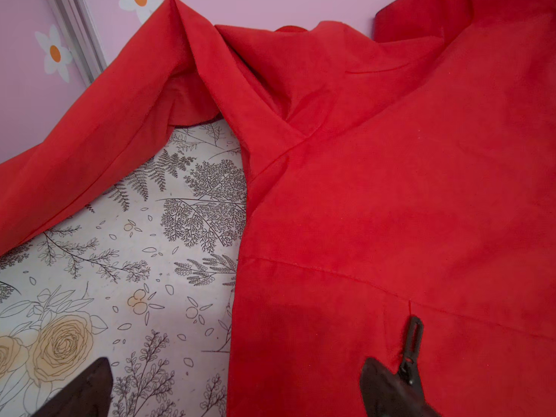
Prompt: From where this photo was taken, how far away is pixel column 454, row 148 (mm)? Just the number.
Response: 215

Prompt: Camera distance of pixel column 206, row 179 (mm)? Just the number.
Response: 237

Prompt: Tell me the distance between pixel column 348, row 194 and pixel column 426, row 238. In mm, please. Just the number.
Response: 58

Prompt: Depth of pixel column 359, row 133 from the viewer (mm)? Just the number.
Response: 208

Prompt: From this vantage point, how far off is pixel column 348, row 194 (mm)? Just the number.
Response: 189

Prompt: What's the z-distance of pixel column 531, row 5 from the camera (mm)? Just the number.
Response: 251

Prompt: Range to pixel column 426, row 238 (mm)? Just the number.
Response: 188

